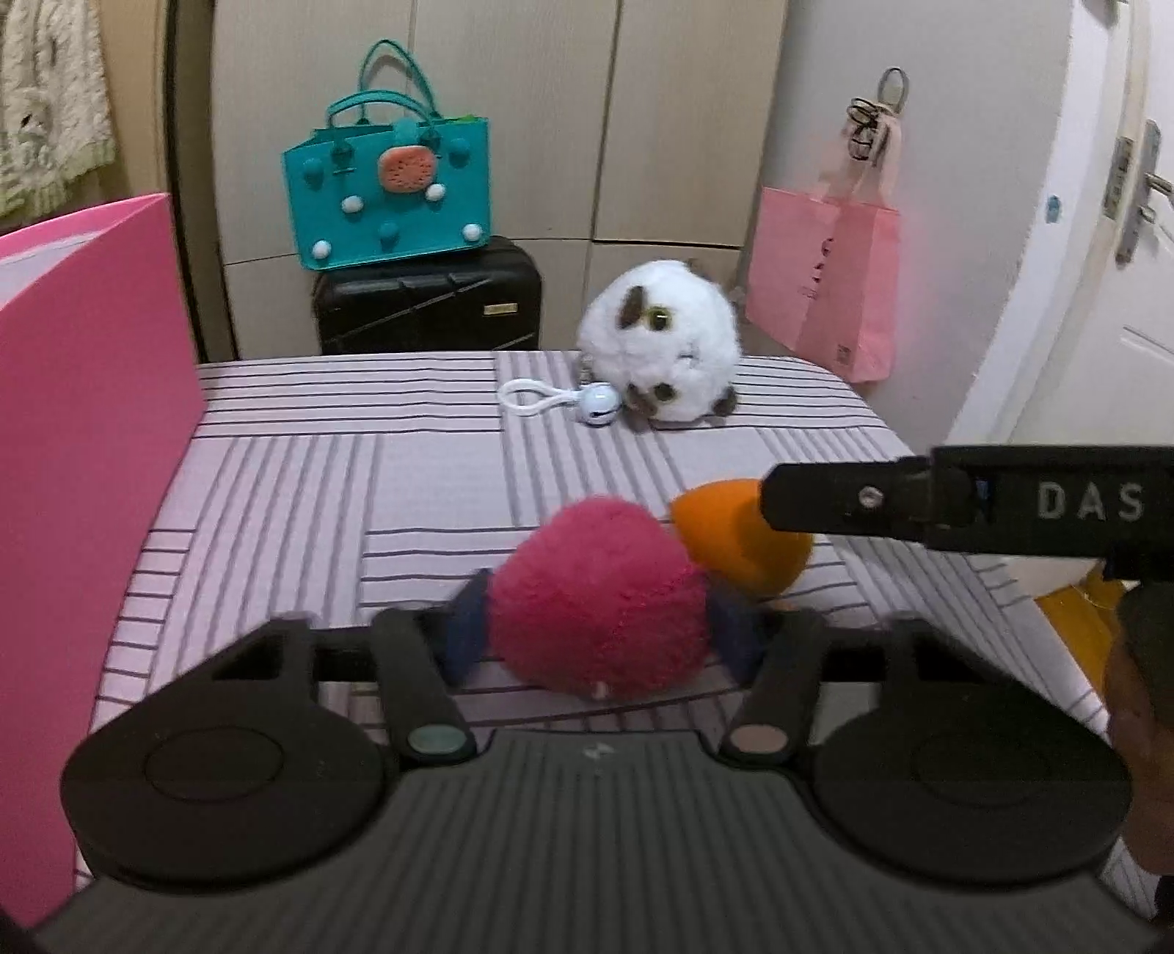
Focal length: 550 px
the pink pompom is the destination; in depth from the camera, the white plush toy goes closer
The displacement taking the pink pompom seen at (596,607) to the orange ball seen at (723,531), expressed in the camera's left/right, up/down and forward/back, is 4.1 cm right, 1.4 cm up and 3.5 cm forward.
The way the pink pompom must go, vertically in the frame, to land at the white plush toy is up.
